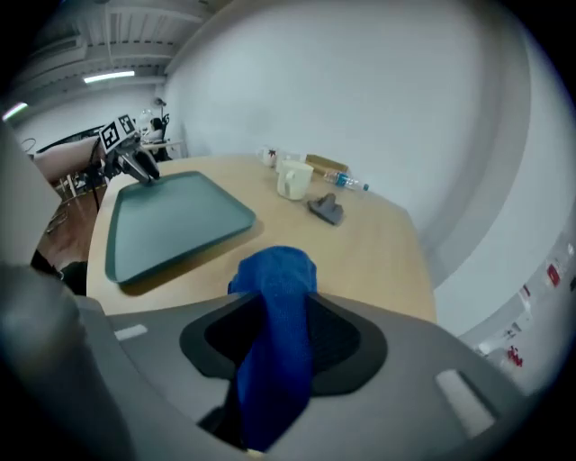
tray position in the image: [166, 221]
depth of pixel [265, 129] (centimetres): 91.8
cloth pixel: [279, 297]
